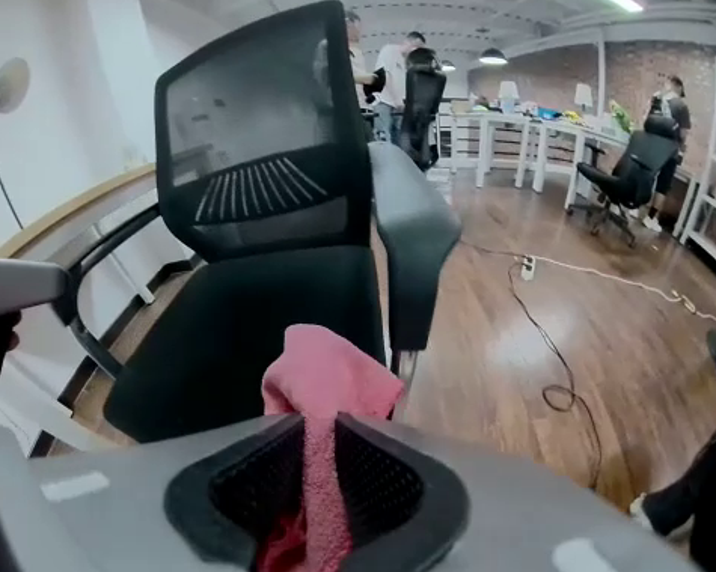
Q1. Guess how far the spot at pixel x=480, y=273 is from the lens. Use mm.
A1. The estimated depth of the spot at pixel x=480, y=273 from the camera is 1122 mm.

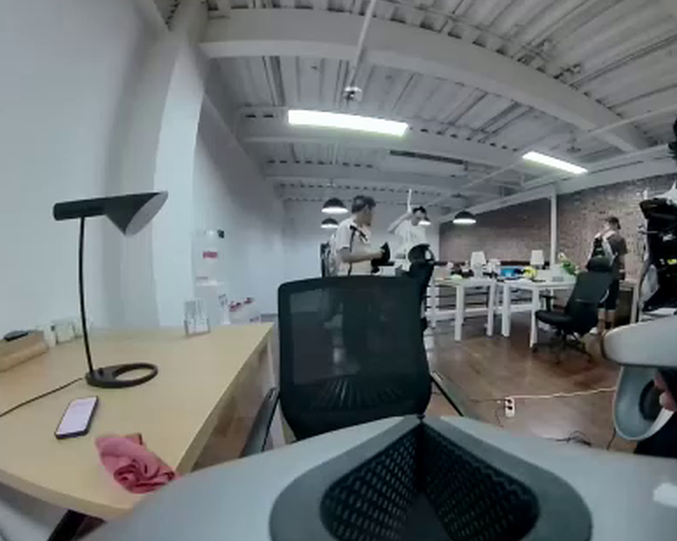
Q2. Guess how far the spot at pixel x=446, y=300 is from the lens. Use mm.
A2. The estimated depth of the spot at pixel x=446, y=300 from the camera is 3697 mm.

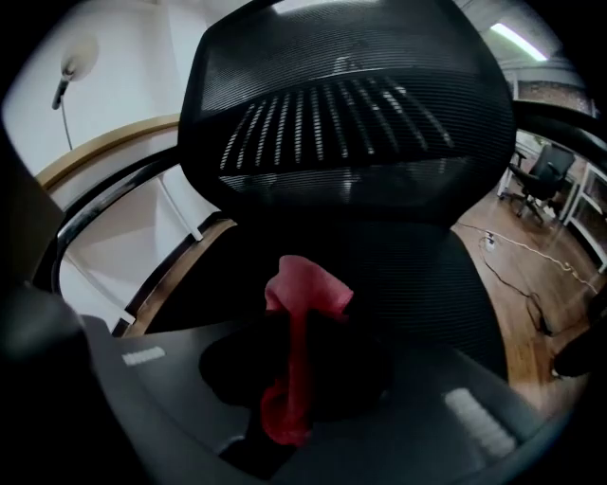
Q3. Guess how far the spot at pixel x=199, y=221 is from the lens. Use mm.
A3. The estimated depth of the spot at pixel x=199, y=221 from the camera is 1278 mm.

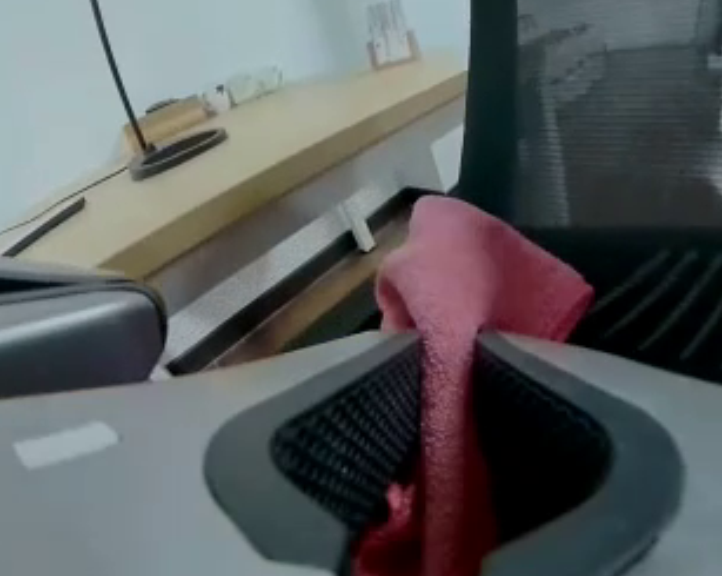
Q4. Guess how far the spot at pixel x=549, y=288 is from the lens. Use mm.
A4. The estimated depth of the spot at pixel x=549, y=288 from the camera is 115 mm.

